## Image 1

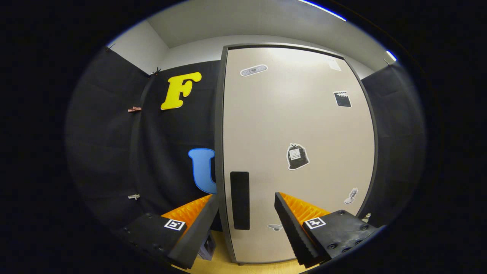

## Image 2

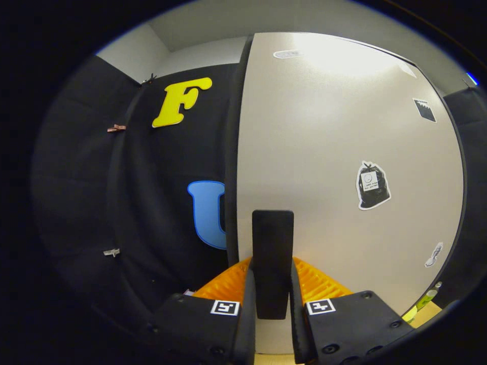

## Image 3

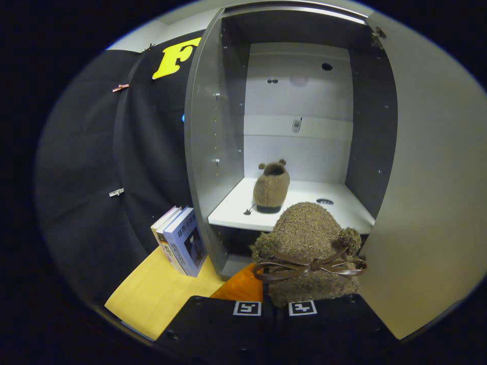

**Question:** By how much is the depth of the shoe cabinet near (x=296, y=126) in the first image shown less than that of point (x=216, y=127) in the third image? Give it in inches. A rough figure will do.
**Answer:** 4 in.

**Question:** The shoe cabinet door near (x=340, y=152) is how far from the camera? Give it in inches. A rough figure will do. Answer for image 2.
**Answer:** 6 in.

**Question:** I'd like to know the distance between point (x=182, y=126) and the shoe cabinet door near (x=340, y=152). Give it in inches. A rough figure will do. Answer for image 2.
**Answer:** 29 in.

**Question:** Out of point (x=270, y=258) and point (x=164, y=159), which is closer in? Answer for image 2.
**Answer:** Point (x=270, y=258).

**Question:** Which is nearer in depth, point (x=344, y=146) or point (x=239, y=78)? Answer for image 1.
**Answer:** Point (x=344, y=146).

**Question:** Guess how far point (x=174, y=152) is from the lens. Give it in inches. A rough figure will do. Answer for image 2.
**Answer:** 28 in.

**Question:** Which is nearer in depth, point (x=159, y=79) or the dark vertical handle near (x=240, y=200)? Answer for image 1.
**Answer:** The dark vertical handle near (x=240, y=200).

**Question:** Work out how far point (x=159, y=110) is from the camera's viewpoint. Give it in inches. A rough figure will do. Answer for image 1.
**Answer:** 29 in.

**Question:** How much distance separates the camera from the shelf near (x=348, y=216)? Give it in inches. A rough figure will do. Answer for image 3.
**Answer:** 11 in.

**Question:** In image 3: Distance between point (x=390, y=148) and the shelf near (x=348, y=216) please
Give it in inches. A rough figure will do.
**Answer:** 7 in.

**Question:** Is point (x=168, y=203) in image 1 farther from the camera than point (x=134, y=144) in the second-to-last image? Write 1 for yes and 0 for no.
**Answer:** 0

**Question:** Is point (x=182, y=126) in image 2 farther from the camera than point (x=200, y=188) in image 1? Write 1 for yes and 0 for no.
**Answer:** 1

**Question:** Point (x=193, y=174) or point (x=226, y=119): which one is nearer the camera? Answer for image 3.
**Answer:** Point (x=193, y=174).

